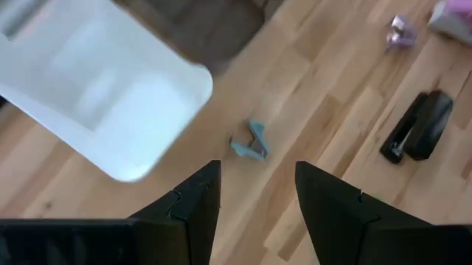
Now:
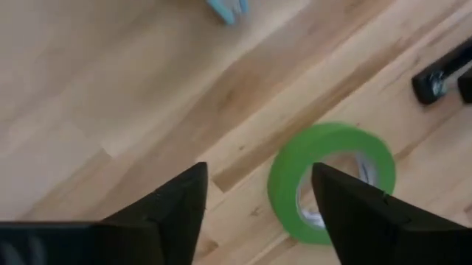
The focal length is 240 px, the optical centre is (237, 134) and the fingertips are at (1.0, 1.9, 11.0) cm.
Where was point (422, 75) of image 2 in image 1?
[384, 146]
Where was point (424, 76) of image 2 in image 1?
[385, 147]
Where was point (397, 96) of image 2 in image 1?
[375, 163]
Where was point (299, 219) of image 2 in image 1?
out of view
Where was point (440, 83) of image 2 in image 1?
[397, 149]
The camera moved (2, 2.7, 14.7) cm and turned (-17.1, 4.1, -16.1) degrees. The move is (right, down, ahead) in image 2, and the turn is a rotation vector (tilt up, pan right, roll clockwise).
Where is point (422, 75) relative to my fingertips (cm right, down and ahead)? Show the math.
Match in image 1: (384, 146)
Lens distortion: small
Without the rotation = (384, 146) rotated by (17.1, -4.1, 16.1) degrees = (363, 112)
Parallax in x = 363 - 422 = -59 px
Pixels from centre = 363 - 237 = 126 px
Depth = (focal length · move right - pixels from centre · move ahead) / parallax = (240 · 2 - 126 · 14.7) / (-59) = (480 - 1852.2) / (-59) = -1372.2 / (-59) = 23.3 cm
Right of the camera ≈ 18.2 cm
Down from the camera ≈ -5.8 cm
Offset = (right, down, depth) - fingertips = (18.2, -5.8, 23.3) - (1.0, 1.9, 11.0) = (17.2, -7.7, 12.3) cm
Between the fingers? no
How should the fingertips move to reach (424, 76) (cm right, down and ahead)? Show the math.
Match in image 1: (385, 147)
Lens distortion: small
Without the rotation = (385, 147) rotated by (17.1, -4.1, 16.1) degrees = (364, 114)
Parallax in x = 364 - 424 = -60 px
Pixels from centre = 364 - 237 = 127 px
Depth = (focal length · move right - pixels from centre · move ahead) / parallax = (240 · 2 - 127 · 14.7) / (-60) = (480 - 1866.9) / (-60) = -1386.9 / (-60) = 23.1 cm
Right of the camera ≈ 18.3 cm
Down from the camera ≈ -5.8 cm
Offset = (right, down, depth) - fingertips = (18.3, -5.8, 23.1) - (1.0, 1.9, 11.0) = (17.3, -7.7, 12.1) cm
Between the fingers? no
